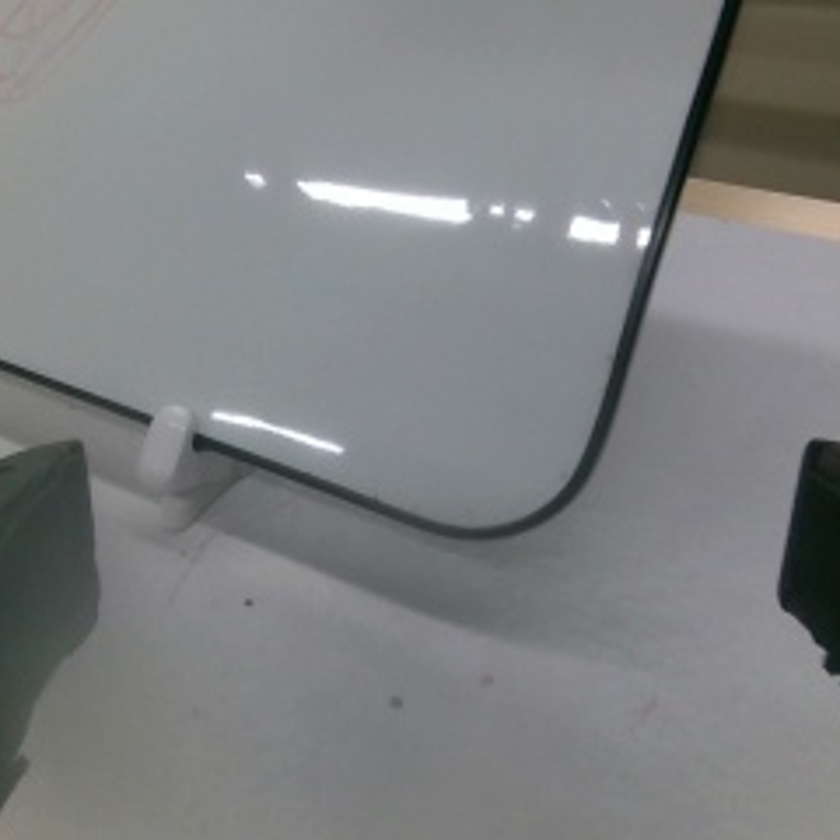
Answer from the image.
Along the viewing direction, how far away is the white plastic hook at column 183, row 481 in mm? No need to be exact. 205 millimeters
